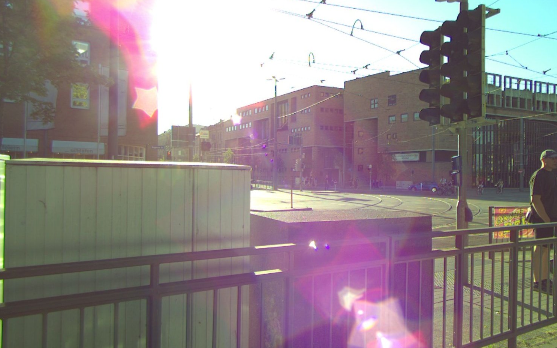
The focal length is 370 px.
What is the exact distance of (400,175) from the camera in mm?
66699

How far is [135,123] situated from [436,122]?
82.9ft

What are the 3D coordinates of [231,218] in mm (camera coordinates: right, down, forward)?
(-1725, 1554, 13557)

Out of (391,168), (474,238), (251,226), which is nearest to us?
(474,238)

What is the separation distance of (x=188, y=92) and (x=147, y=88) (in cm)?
553

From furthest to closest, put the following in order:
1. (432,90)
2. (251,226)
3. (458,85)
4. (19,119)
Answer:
(19,119) → (251,226) → (432,90) → (458,85)

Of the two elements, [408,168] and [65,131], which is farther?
[408,168]

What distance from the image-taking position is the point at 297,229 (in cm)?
1082

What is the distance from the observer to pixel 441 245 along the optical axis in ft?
27.6

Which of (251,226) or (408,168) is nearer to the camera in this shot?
(251,226)

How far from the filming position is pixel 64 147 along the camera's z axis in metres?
24.5

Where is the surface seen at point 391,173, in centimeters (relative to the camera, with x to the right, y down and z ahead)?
(2085, 1, 6821)

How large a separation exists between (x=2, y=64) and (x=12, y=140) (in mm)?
13279

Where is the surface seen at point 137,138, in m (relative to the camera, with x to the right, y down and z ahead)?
(-10.31, -2.47, 27.03)

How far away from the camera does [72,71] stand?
41.5 feet

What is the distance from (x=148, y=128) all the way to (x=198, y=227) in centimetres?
1847

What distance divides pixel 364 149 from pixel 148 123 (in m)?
53.3

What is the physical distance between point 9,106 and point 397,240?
82.5ft

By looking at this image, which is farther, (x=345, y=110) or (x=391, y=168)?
(x=345, y=110)

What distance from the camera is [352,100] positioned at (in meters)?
75.4

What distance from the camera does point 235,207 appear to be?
18523mm

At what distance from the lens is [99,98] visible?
21597 millimetres

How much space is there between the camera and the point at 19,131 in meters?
23.6
